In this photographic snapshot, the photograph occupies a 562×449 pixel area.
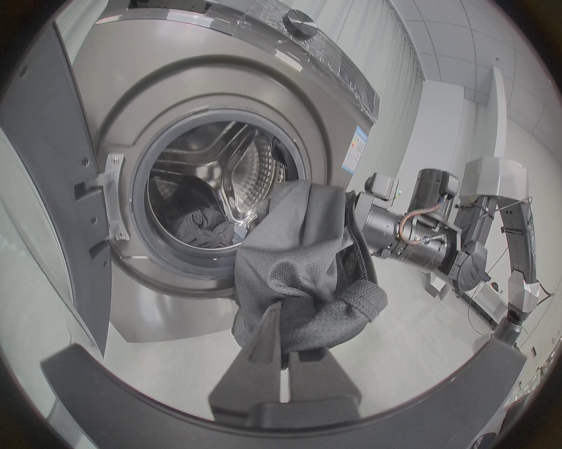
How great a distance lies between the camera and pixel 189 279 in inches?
10.76

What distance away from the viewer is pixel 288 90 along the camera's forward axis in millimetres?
190

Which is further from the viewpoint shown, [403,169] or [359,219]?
[403,169]

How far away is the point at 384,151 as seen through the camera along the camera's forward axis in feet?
4.50

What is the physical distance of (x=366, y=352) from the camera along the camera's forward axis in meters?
0.49

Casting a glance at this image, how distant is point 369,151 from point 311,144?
1.34m

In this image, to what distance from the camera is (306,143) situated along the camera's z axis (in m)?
0.26

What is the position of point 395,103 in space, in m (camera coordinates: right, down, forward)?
(1.239, -1.295, 1.097)

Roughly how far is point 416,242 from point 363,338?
72.0 centimetres

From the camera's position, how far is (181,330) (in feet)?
1.10

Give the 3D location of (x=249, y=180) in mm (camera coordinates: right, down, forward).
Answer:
(-114, -164, 552)

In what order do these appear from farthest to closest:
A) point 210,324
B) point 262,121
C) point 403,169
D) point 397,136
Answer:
point 403,169, point 397,136, point 210,324, point 262,121

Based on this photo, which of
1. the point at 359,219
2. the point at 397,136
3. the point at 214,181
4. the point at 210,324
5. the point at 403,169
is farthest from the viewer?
the point at 403,169

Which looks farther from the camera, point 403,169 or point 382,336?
point 403,169

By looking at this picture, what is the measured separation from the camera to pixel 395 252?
0.492ft

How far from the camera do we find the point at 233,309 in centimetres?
39.5

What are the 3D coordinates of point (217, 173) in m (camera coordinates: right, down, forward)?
(-0.201, -0.164, 0.458)

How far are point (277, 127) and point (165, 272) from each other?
325mm

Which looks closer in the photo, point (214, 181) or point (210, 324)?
point (210, 324)

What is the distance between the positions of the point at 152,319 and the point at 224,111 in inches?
18.02

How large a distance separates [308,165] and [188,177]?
0.37 m

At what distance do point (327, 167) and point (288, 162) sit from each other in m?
0.10

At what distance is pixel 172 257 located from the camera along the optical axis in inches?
9.40
